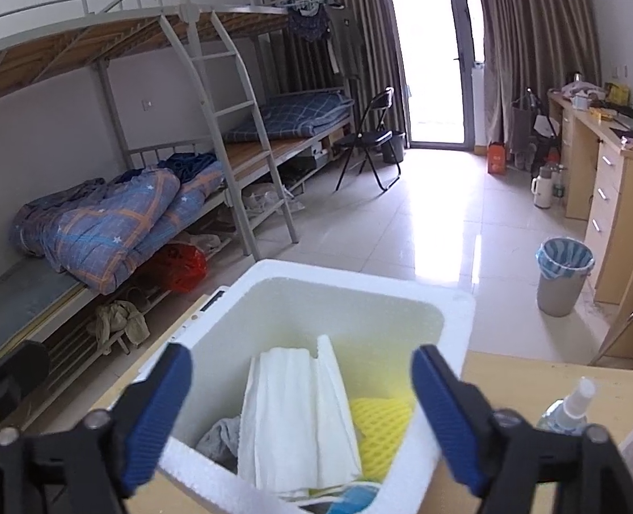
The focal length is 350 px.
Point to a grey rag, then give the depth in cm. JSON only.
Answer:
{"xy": [221, 440], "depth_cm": 20.2}

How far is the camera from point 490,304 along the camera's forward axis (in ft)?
4.594

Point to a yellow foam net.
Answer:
[383,429]

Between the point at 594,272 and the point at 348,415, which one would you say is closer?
the point at 348,415

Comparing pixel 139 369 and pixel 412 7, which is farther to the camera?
pixel 412 7

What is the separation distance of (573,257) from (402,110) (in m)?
2.450

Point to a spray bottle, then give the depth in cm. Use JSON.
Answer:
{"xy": [567, 409], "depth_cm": 17.0}

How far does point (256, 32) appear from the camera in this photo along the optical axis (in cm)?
282.8

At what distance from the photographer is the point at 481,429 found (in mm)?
72

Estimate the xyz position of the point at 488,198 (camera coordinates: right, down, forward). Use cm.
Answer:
(123.3, -41.7, 225.9)

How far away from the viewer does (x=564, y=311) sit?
1.202m

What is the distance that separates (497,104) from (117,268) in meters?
3.135

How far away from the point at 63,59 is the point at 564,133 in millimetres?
3148

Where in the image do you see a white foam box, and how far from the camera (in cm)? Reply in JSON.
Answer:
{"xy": [420, 460], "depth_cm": 12.3}

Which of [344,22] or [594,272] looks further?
[344,22]

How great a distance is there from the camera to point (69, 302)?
1.098 metres

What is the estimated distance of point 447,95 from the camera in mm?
2994

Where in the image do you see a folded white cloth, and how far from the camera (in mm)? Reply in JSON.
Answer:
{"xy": [300, 426], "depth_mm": 200}

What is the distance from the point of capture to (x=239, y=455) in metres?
0.185

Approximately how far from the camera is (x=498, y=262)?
163.8cm

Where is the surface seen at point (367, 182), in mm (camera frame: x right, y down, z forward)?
(414, -603, 2765)

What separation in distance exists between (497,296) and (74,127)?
8.641 feet
